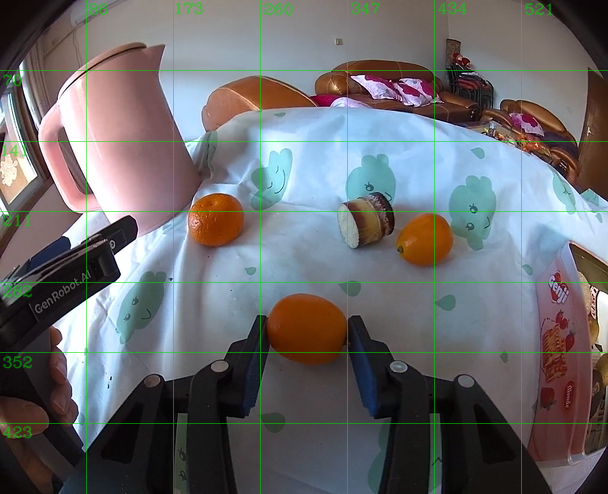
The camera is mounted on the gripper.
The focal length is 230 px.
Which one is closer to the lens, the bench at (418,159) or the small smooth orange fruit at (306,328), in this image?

the small smooth orange fruit

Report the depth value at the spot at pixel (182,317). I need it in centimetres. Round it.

~13 cm

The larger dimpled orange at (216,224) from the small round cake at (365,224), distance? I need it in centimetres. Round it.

~11 cm

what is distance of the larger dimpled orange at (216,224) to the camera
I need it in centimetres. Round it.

~17 cm

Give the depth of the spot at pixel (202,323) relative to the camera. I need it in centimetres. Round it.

~14 cm

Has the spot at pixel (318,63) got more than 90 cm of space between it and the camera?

yes

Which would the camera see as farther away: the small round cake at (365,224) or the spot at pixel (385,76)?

the spot at pixel (385,76)

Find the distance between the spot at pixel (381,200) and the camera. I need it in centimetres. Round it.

~15 cm

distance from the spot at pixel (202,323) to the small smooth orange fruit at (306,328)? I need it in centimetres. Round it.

~8 cm

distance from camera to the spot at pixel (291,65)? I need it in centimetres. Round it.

~169 cm

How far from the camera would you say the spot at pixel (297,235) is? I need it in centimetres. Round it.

~18 cm

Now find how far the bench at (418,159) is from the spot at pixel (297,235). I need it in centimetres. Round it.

~12 cm

